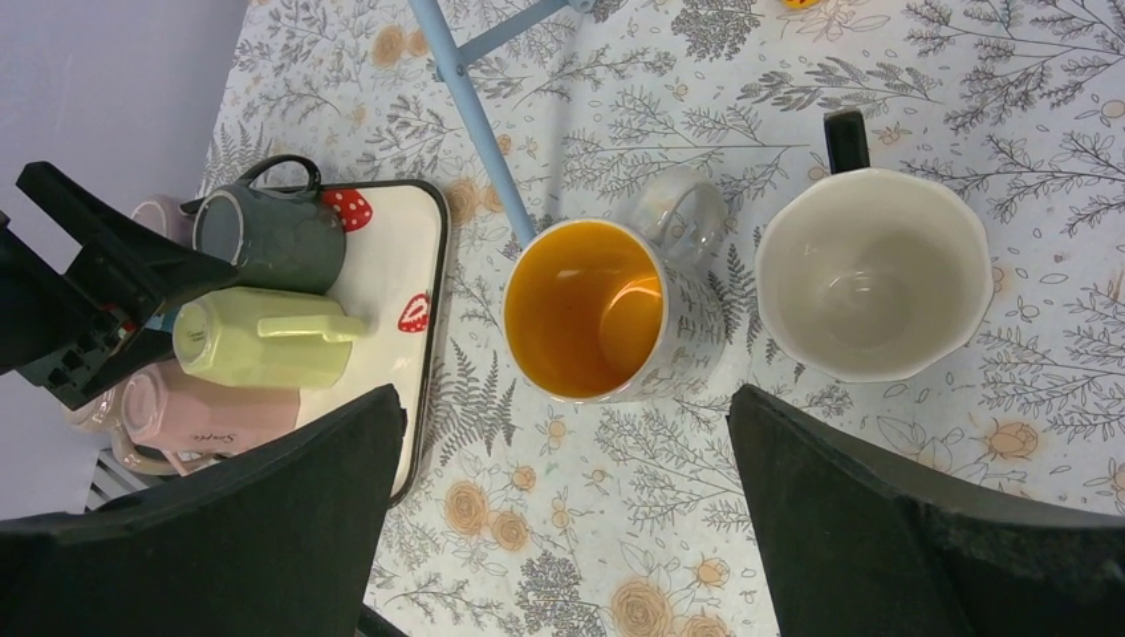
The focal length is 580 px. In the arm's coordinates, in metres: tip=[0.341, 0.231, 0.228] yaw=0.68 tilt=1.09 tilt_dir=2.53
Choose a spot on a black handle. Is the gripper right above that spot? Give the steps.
Black handle: at (845, 133)
Spot straight below the gripper: (744, 400)
Gap right in the image ~ 0.067 m
Gap up in the image ~ 0.109 m
Image right, in the arm's axes = (cos(yaw), sin(yaw)) = (cos(0.68), sin(0.68)) = (0.778, 0.629)
Image up, in the arm's axes = (-sin(yaw), cos(yaw)) = (-0.629, 0.778)
Move = gap right * image right + gap up * image up = 0.067 * (0.778, 0.629) + 0.109 * (-0.629, 0.778) = (-0.016, 0.127) m
Goal = tip + move = (0.341, 0.231) + (-0.016, 0.127) = (0.325, 0.358) m
Distance to move = sqrt((-0.016)**2 + 0.127**2) = 0.128 m
Lined up (within 0.02 m)? 0.128 >= 0.02, so no
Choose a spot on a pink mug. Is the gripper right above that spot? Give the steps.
Pink mug: at (185, 414)
Spot straight below the gripper: (744, 400)
Gap right in the image ~ -0.397 m
Gap up in the image ~ -0.008 m
Image right, in the arm's axes = (cos(yaw), sin(yaw)) = (cos(0.68), sin(0.68)) = (0.778, 0.629)
Image up, in the arm's axes = (-sin(yaw), cos(yaw)) = (-0.629, 0.778)
Move = gap right * image right + gap up * image up = -0.397 * (0.778, 0.629) + (-0.008) * (-0.629, 0.778) = (-0.304, -0.256) m
Goal = tip + move = (0.341, 0.231) + (-0.304, -0.256) = (0.037, -0.025) m
Distance to move = sqrt((-0.304)**2 + (-0.256)**2) = 0.397 m
Lined up (within 0.02 m)? 0.397 >= 0.02, so no
